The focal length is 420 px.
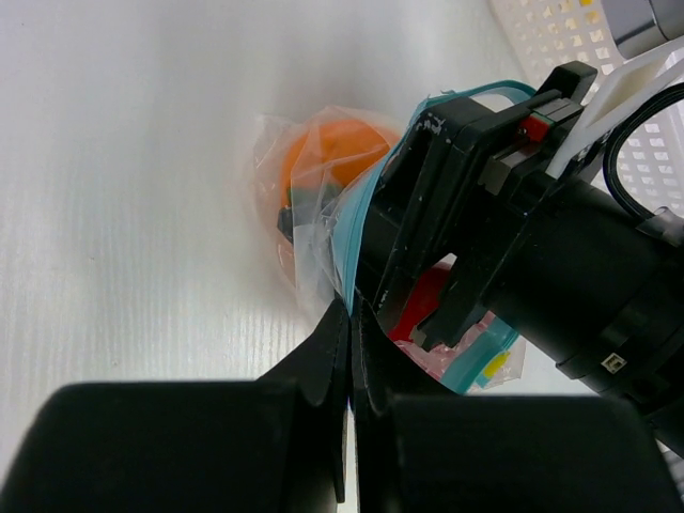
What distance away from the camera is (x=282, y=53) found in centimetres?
22.0

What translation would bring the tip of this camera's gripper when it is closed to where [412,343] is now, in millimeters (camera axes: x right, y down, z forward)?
(25, 16, 20)

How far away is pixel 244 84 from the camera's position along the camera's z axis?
0.21 metres

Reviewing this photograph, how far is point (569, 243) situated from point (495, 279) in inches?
0.95

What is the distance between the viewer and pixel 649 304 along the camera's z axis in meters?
0.12

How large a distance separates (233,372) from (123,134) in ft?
0.43

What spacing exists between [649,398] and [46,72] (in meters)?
0.25

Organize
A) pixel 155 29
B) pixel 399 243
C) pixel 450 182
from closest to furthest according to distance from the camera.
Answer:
pixel 450 182, pixel 399 243, pixel 155 29

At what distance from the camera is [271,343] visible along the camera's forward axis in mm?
235

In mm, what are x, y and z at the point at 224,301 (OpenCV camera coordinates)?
(-64, 23, 219)

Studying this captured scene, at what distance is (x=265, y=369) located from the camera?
234 mm

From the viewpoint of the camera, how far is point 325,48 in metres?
0.23

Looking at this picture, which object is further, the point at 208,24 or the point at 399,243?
the point at 208,24

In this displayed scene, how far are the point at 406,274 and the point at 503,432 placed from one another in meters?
0.10

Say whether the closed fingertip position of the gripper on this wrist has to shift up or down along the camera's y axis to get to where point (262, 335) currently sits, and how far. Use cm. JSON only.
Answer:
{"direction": "down", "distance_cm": 2.4}

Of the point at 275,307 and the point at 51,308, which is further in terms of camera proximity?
the point at 275,307

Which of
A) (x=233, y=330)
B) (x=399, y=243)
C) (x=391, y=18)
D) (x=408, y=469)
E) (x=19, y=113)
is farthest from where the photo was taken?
(x=391, y=18)

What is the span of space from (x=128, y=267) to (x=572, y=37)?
0.906ft

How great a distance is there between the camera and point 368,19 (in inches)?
9.54

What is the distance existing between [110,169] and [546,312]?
188 millimetres

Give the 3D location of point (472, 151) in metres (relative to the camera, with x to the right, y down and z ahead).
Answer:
(0.030, -0.026, 0.101)

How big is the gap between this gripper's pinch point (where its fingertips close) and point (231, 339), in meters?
0.10

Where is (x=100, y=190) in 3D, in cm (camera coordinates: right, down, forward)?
(-11.1, -3.0, 18.6)

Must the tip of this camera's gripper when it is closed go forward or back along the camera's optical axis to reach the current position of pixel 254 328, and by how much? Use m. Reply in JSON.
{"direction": "forward", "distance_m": 0.080}

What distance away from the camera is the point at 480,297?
138 mm

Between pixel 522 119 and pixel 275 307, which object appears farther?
pixel 275 307

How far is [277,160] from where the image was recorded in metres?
0.23
